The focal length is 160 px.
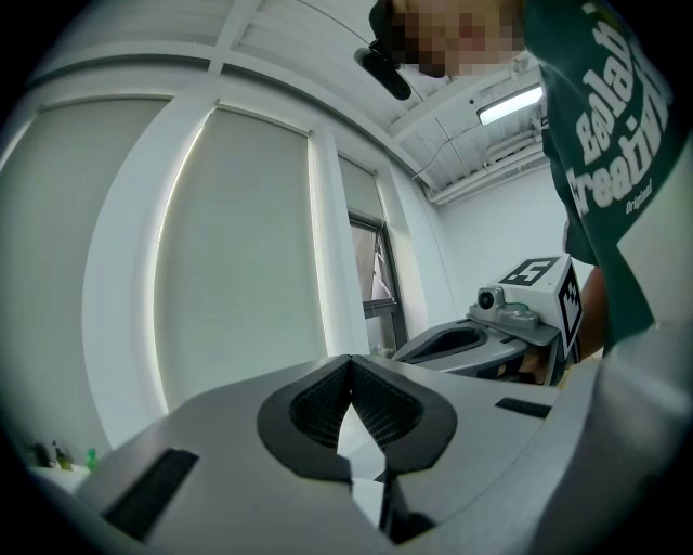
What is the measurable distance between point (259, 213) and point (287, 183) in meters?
0.288

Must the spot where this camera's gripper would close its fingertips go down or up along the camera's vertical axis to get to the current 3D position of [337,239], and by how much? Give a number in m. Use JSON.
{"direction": "up", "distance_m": 0.237}

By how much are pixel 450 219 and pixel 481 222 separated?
454 mm

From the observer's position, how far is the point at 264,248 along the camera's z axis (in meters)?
0.717

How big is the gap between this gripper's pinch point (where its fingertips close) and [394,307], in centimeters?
131.6

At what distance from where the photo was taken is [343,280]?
73.5 centimetres

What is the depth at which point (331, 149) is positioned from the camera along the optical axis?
36.77 inches

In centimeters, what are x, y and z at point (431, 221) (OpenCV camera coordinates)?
(105.4, -69.3, 185.6)

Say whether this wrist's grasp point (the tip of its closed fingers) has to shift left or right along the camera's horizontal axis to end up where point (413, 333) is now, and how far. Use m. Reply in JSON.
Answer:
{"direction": "right", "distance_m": 0.547}

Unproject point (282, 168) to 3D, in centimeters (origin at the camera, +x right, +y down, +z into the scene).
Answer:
(-40.1, -67.4, 87.0)

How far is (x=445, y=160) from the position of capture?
1749mm

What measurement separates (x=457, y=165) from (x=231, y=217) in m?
2.755

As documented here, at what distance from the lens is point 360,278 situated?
1.508 m

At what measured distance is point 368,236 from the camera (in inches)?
60.07

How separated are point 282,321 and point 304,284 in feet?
0.695

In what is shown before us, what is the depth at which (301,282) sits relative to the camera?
79.5cm

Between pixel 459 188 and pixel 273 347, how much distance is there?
8.948ft

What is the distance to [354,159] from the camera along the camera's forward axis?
1.392 meters

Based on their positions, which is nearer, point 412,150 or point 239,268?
point 239,268

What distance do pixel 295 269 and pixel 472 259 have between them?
2.340m

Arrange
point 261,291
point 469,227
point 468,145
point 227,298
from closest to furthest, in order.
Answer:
point 227,298 < point 261,291 < point 468,145 < point 469,227

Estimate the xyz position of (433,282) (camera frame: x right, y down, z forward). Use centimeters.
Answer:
(80.6, 4.8, 142.0)

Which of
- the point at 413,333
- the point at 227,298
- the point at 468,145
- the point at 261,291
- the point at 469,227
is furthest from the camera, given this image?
the point at 469,227

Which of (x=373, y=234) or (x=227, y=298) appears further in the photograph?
(x=373, y=234)

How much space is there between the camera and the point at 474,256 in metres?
1.943

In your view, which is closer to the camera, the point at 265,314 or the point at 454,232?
the point at 265,314

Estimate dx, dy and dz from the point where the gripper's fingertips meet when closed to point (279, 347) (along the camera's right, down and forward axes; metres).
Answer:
(-0.299, 0.252, 0.542)
